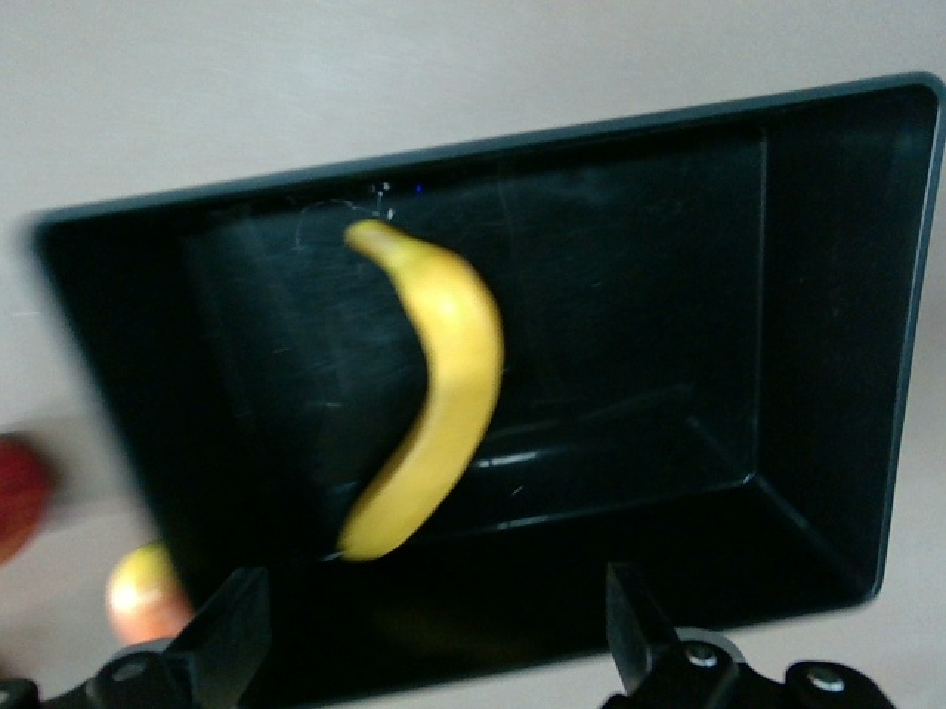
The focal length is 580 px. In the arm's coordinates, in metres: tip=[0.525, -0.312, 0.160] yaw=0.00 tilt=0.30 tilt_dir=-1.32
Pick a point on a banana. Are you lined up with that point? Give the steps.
Banana: pixel (448, 303)
Going straight down, the gripper lands at: (435, 390)
Error right in the image ≈ 0.008 m
Error up in the image ≈ 0.044 m
Image right, in the arm's axes = (cos(yaw), sin(yaw)) = (cos(0.00), sin(0.00)) = (1.000, 0.000)
Image up, in the arm's axes = (-sin(yaw), cos(yaw)) = (0.000, 1.000)
Move = error right * image right + error up * image up = 0.008 * (1.000, 0.000) + 0.044 * (0.000, 1.000) = (0.008, 0.044) m
New position = tip + move = (0.525, -0.312) + (0.008, 0.044) = (0.533, -0.268) m
Distance to move = sqrt(0.008^2 + 0.044^2) = 0.045 m
Lined up (within 0.02 m)? 0.045 >= 0.02, so no
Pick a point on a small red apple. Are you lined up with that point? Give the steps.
Small red apple: pixel (24, 479)
Going straight down, the gripper lands at: (435, 390)
Error right in the image ≈ -0.220 m
Error up in the image ≈ -0.045 m
Image right, in the arm's axes = (cos(yaw), sin(yaw)) = (cos(0.00), sin(0.00)) = (1.000, 0.000)
Image up, in the arm's axes = (-sin(yaw), cos(yaw)) = (0.000, 1.000)
Move = error right * image right + error up * image up = -0.220 * (1.000, 0.000) + (-0.045) * (0.000, 1.000) = (-0.220, -0.045) m
New position = tip + move = (0.525, -0.312) + (-0.220, -0.045) = (0.305, -0.357) m
Distance to move = sqrt((-0.220)^2 + (-0.045)^2) = 0.225 m
Lined up (within 0.02 m)? 0.225 >= 0.02, so no
